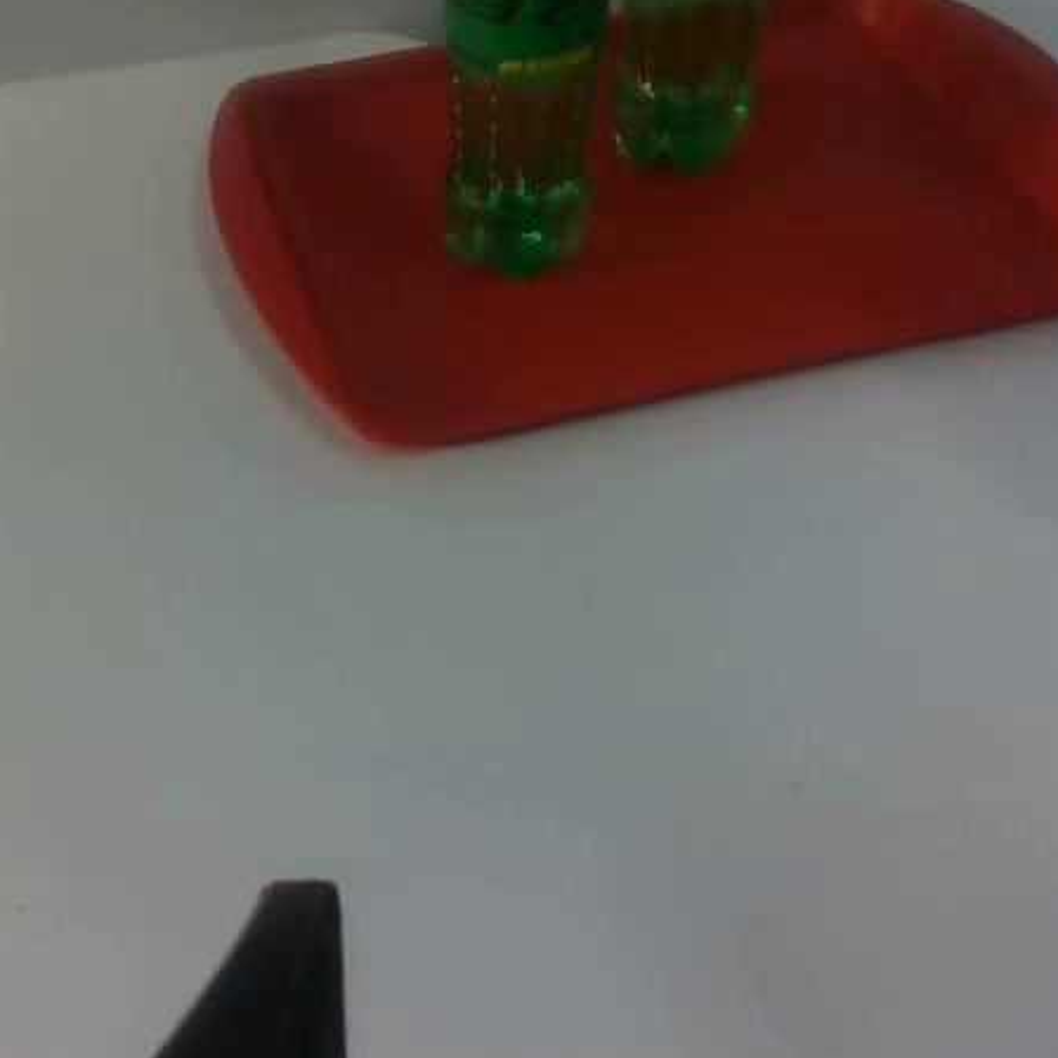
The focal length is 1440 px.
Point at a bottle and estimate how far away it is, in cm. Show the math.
Pixel: (525, 46)
Edge pixels: (454, 132), (586, 132)
Size in pixels = 586 − 454 = 132 px
Physical size ≈ 5.2 cm
Distance from the camera = focal length × physical size ÷ size in pixels = 1440 × 5.2 ÷ 132 = 56.7 cm
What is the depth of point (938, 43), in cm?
70.6
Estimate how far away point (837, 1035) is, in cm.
40.6
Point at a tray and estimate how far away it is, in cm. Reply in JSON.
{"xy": [924, 183], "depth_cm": 65.6}
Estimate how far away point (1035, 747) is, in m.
0.465
